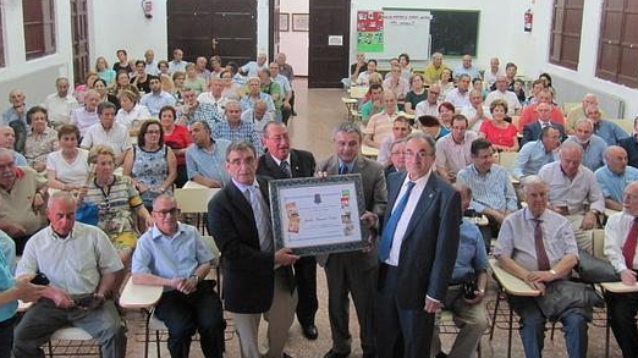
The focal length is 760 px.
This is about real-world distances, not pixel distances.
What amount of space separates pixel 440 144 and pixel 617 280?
2.49m

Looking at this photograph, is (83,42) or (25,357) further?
(83,42)

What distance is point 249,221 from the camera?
399 centimetres

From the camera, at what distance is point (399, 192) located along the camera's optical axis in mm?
3917

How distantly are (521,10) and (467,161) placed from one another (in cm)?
996

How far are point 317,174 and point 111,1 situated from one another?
13.0 metres

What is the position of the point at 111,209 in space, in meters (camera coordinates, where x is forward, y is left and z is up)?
(5.16, 1.39, -0.21)

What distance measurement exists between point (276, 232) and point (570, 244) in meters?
1.80

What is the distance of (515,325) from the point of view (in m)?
5.10

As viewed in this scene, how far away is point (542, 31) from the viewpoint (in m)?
14.0

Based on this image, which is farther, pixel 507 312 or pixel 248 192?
pixel 507 312

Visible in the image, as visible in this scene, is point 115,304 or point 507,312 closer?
point 115,304

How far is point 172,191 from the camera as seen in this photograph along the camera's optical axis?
6.26 meters

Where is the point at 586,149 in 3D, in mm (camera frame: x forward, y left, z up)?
(6730, -2380, 262)

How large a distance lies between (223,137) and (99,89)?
3153mm

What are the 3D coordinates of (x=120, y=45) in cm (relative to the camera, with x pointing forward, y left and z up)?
(1650, 426, 286)

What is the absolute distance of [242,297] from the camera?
13.2ft

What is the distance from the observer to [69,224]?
406cm

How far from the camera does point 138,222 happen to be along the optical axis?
5.38m

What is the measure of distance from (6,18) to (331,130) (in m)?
5.02

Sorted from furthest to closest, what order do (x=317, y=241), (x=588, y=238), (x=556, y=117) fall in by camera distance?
1. (x=556, y=117)
2. (x=588, y=238)
3. (x=317, y=241)

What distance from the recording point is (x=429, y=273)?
3799 millimetres

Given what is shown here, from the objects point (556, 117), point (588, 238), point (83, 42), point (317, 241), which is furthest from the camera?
point (83, 42)
